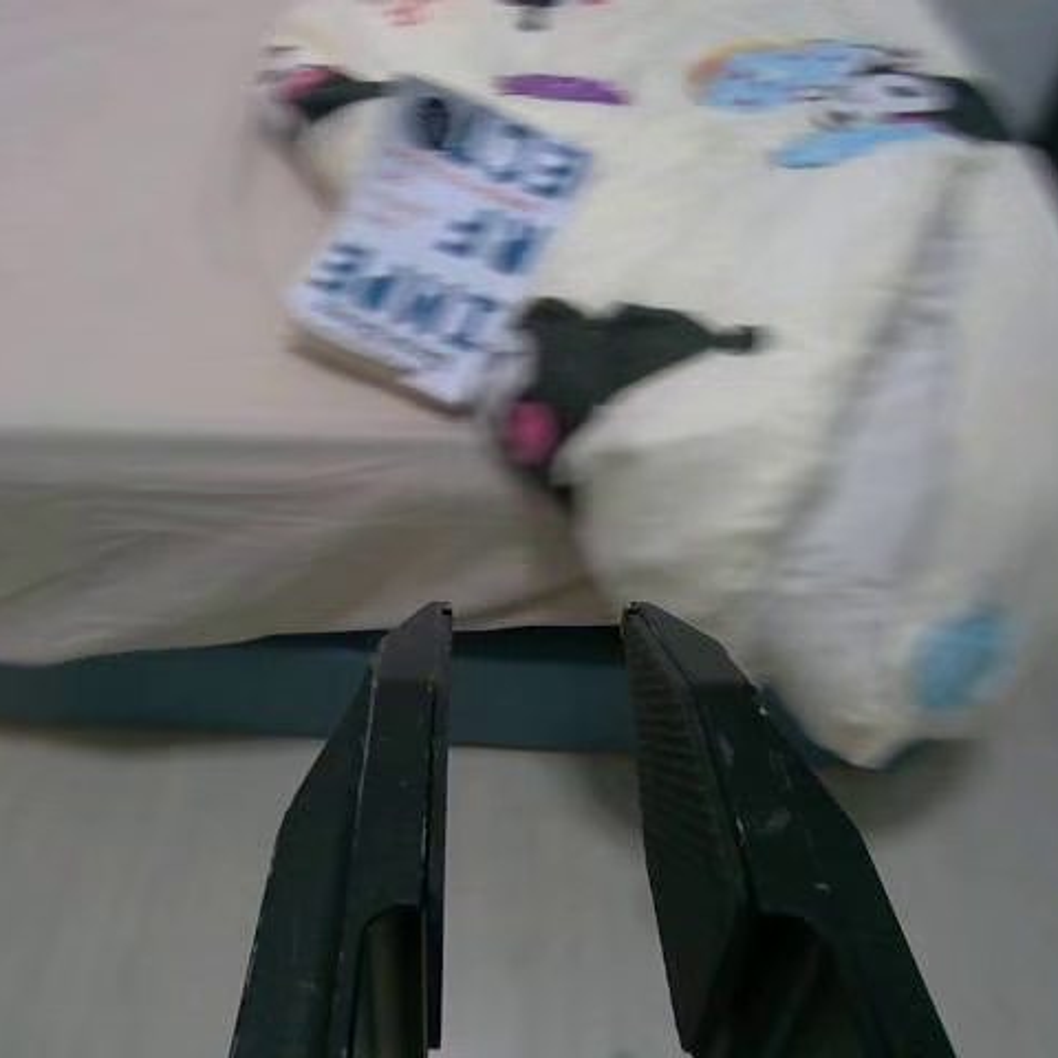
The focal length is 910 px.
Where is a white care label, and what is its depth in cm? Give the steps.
Position in the image: (415, 287)
Endpoints: (378, 364), (502, 115)
Apparent size = √((502 − 378)² + (364 − 115)²) = 278 px
Real size ≈ 18.4 cm
Distance from the camera = focal length × real size ÷ apparent size = 910 × 18.4 ÷ 278 = 60.2 cm
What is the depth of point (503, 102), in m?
0.604
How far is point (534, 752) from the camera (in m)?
0.885
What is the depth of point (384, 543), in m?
0.614
